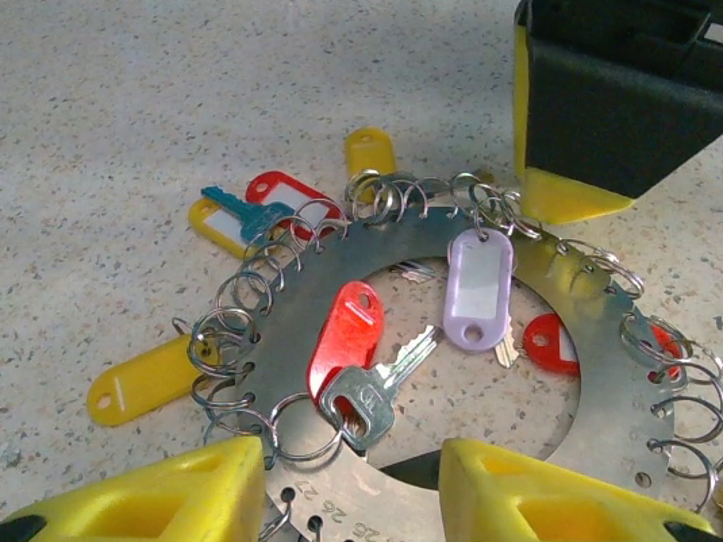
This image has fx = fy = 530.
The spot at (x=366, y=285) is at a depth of 19.0 cm.
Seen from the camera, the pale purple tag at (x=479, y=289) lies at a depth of 18.9 cm.
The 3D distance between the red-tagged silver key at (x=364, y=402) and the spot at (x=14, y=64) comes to 33.3 cm.
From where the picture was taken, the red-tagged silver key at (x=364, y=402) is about 16.6 cm away.
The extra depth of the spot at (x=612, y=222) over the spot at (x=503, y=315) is 3.1 cm.
